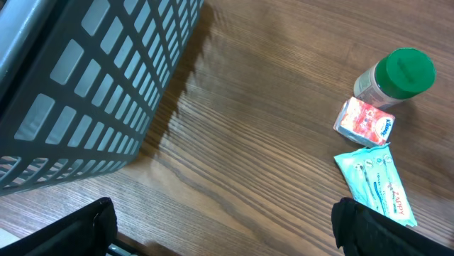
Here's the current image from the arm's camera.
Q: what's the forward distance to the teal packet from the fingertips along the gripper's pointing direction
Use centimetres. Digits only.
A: 20.3
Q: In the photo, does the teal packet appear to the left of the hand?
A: no
